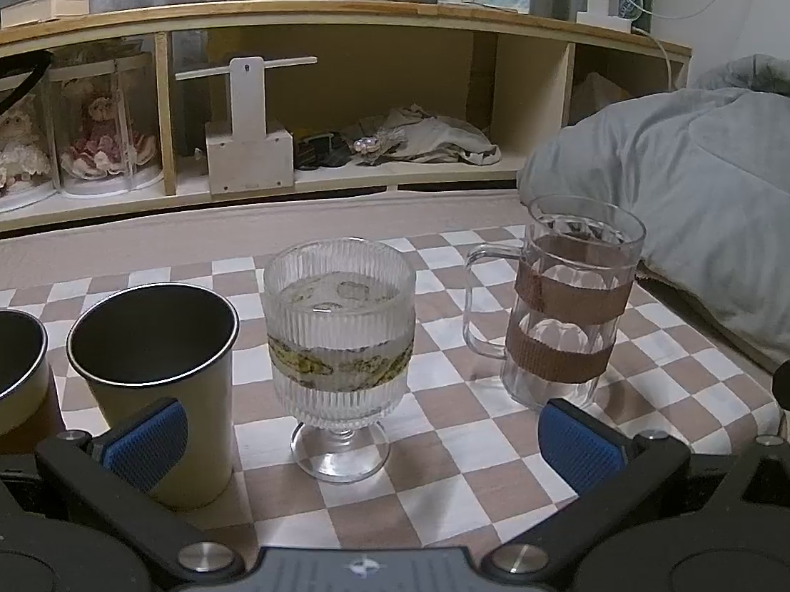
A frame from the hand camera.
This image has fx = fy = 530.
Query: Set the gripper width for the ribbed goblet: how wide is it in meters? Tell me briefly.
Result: I'd put it at 0.065 m.
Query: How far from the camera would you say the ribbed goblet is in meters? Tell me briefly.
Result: Somewhere near 0.228 m.
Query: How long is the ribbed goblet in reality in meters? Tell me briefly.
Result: Best guess, 0.135 m.
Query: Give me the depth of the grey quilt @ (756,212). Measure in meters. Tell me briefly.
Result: Roughly 0.490 m.
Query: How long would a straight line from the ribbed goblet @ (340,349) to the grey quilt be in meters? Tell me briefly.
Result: 0.543 m
